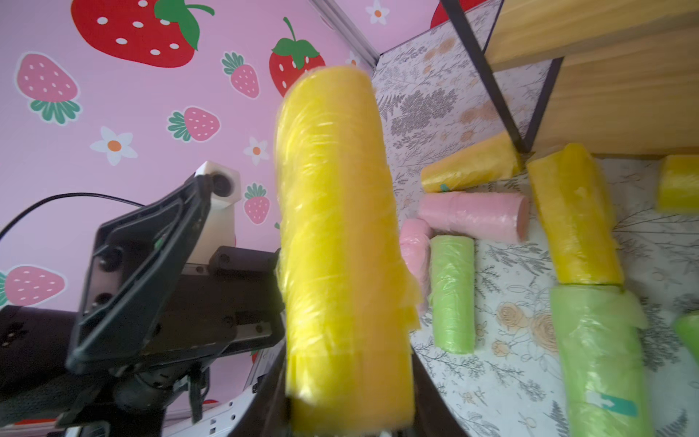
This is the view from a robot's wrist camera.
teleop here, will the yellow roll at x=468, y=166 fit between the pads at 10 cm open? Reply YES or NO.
YES
